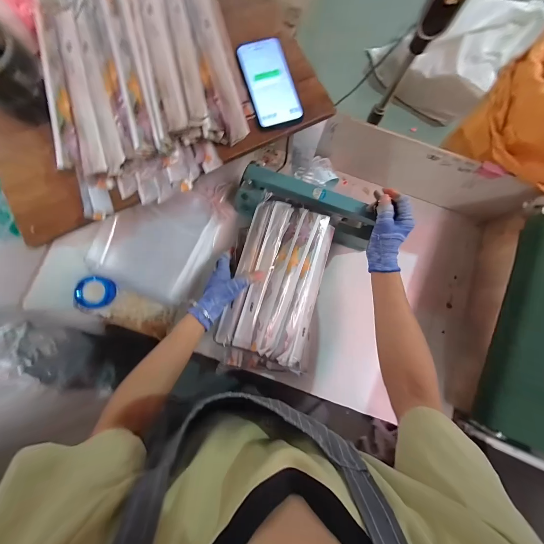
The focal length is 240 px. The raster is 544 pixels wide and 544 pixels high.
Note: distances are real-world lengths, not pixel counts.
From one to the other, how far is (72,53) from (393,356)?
0.66 m

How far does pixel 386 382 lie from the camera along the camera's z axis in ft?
1.20

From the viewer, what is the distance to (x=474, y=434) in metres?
0.37

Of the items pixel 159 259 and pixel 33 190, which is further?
pixel 159 259

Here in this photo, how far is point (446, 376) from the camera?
1.673 feet

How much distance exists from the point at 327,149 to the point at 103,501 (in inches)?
24.20

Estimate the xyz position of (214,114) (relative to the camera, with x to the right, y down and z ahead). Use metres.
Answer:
(-0.090, -0.245, 0.374)

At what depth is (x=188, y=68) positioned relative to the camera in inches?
14.64

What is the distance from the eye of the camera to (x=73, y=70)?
0.36 metres

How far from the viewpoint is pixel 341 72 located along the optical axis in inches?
50.64

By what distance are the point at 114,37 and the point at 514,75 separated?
0.68 m

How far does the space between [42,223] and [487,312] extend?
825 millimetres

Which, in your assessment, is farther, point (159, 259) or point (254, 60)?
point (159, 259)

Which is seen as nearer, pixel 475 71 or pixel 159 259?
pixel 159 259

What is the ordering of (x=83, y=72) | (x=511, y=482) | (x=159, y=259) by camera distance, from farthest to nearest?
(x=511, y=482), (x=159, y=259), (x=83, y=72)

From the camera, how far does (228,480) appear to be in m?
0.20

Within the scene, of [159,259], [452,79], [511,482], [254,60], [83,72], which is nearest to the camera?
[83,72]

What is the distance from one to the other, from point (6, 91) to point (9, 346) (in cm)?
47.4

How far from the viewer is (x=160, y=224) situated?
528 millimetres

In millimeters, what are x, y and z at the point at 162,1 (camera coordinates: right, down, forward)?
(-176, -435, 386)

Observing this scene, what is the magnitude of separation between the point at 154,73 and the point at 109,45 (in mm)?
79

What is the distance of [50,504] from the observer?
0.632 feet

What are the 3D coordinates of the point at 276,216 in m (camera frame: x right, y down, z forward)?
(0.008, -0.102, 0.445)
